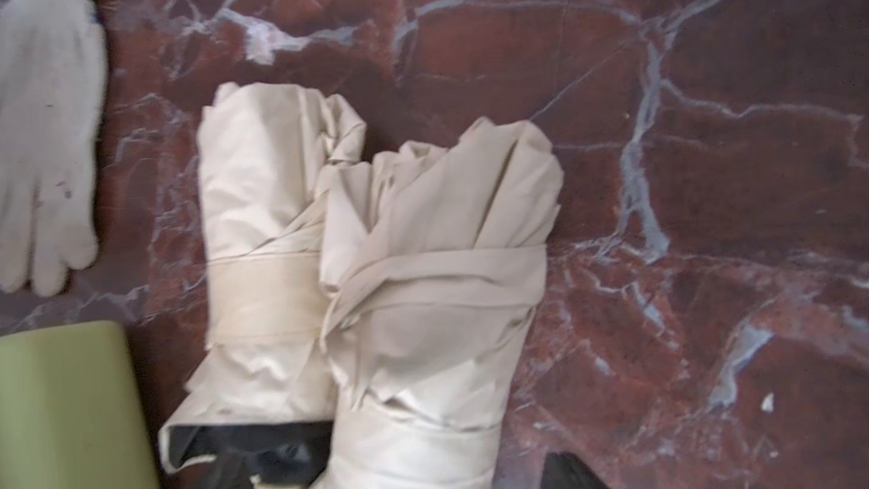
Question: If we cropped this photo down to only its right half, would the white glove still be in it?
Answer: no

Question: For a person standing where the camera is and facing the same way, which hand, left or right, is farther from the white glove?
Answer: right

